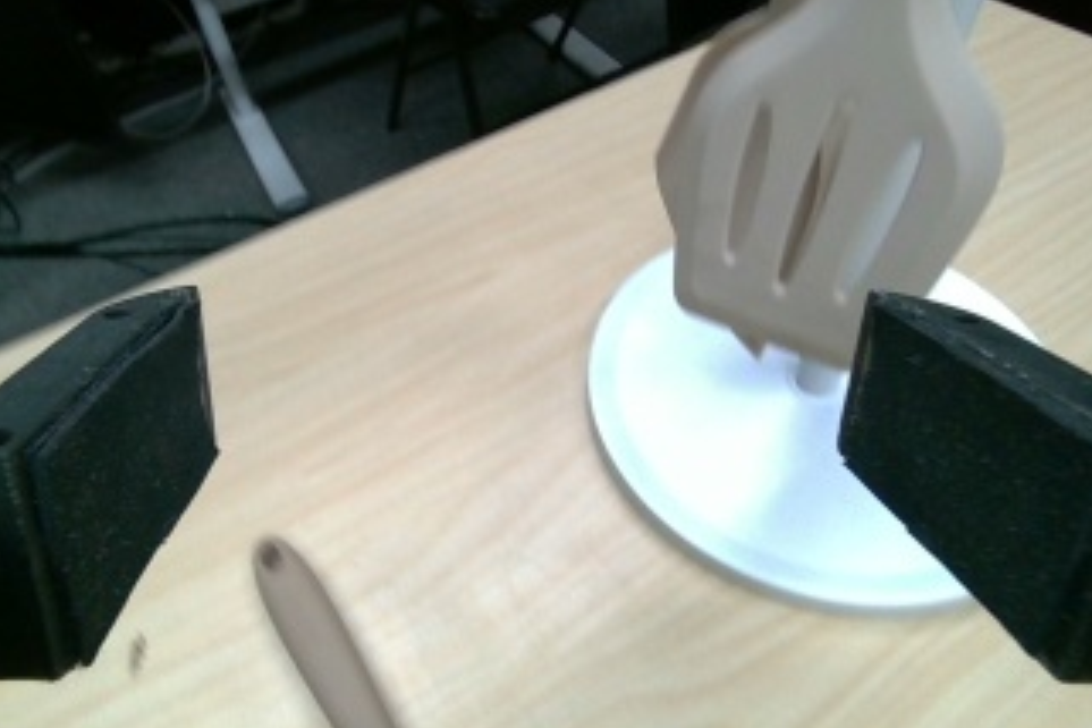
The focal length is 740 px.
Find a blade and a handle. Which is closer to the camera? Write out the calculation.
Blade: at (828, 168), depth ≈ 20.5 cm
Handle: at (307, 631), depth ≈ 29.0 cm
Depths: 20.5 < 29.0
Closer: blade
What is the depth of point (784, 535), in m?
0.297
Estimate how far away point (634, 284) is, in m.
0.392
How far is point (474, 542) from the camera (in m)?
0.322
